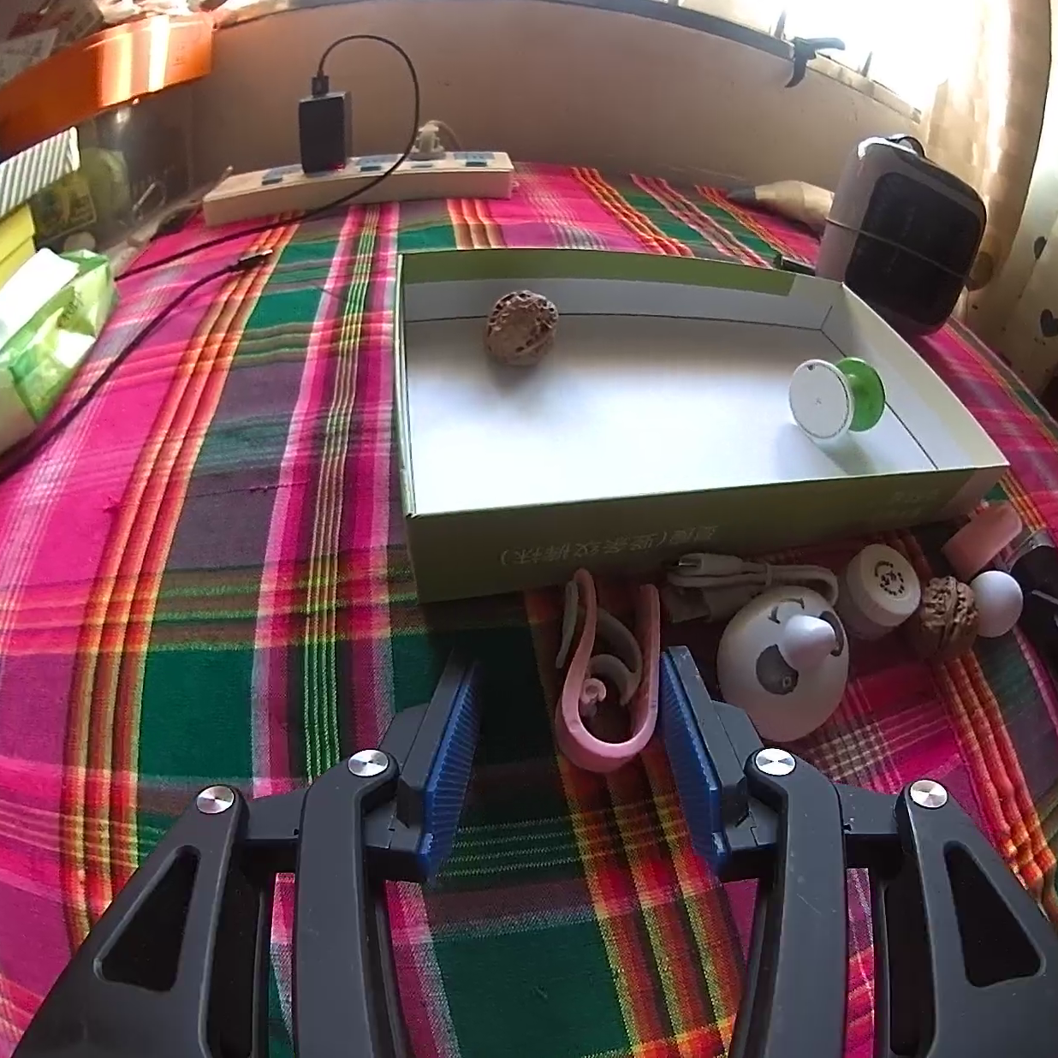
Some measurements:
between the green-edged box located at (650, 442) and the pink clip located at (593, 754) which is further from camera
The green-edged box
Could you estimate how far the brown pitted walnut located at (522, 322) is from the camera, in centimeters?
About 18.5cm
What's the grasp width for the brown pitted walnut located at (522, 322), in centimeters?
About 2.6cm
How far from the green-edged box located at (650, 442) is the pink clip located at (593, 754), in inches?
About 4.5in
